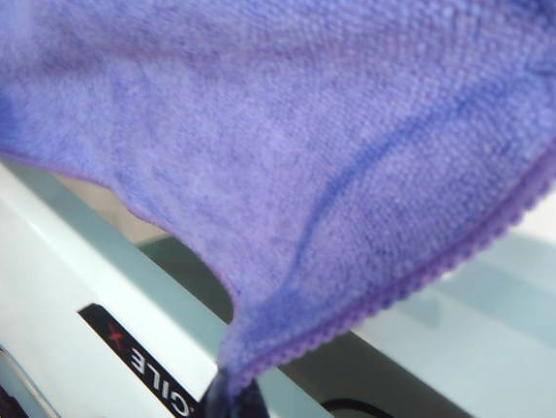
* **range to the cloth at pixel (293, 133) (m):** 0.120
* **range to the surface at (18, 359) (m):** 0.409
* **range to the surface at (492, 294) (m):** 0.103
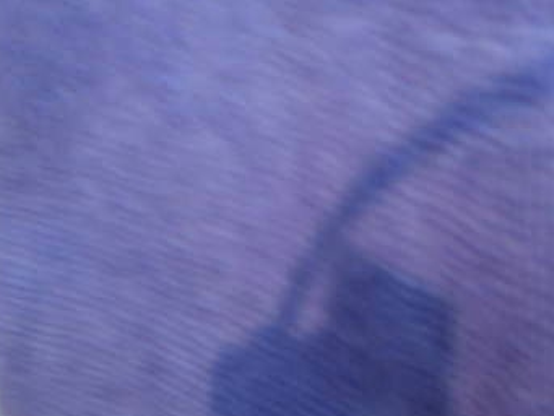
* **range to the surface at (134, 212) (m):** 0.160
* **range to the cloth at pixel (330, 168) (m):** 0.126
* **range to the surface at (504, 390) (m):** 0.109
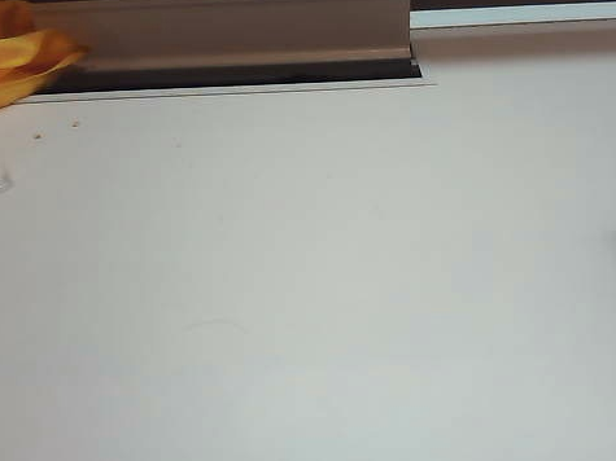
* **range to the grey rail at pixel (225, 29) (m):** 0.604
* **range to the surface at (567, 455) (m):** 0.214
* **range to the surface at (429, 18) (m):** 0.649
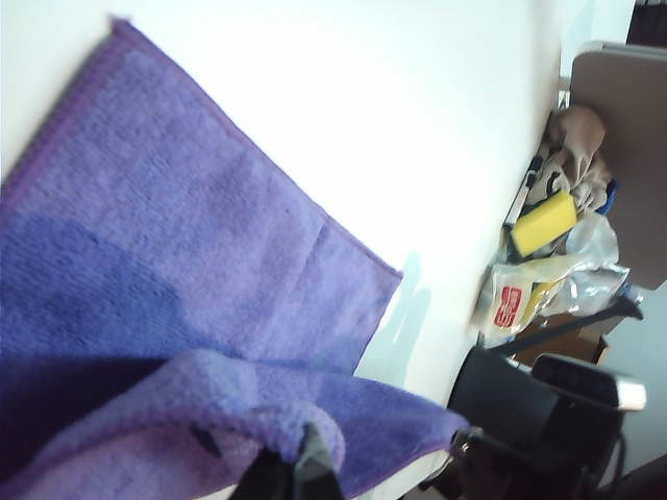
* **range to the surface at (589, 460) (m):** 0.311
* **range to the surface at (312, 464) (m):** 0.083
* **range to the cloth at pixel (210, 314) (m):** 0.201
